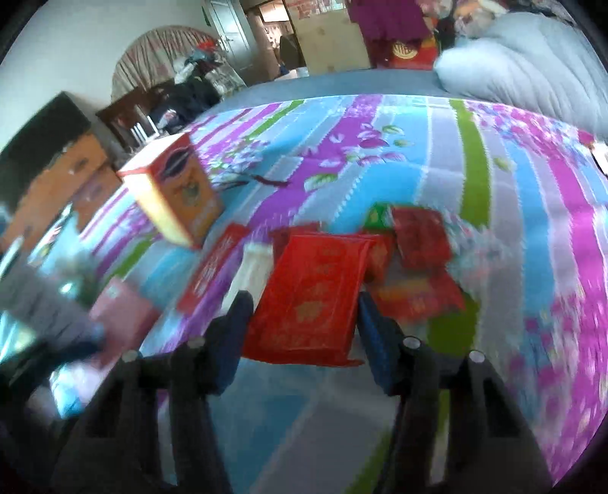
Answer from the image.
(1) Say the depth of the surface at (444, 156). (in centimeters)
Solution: 30.0
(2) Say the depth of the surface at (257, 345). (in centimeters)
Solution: 9.5
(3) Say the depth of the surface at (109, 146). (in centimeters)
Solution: 110.0
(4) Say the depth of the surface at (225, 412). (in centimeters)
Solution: 15.4
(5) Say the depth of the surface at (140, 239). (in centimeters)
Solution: 35.4
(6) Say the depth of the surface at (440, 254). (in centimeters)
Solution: 19.8
